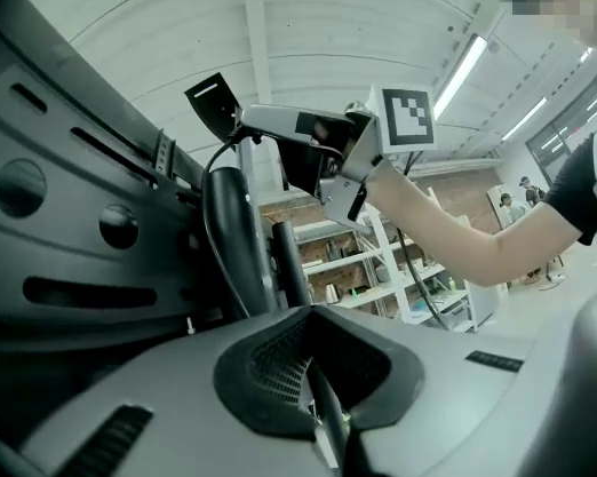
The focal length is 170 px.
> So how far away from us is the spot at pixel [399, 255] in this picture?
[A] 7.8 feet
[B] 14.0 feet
A
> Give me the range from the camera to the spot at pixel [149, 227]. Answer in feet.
0.4 feet.
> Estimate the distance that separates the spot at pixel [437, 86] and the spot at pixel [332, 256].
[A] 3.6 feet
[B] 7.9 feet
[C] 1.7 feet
B
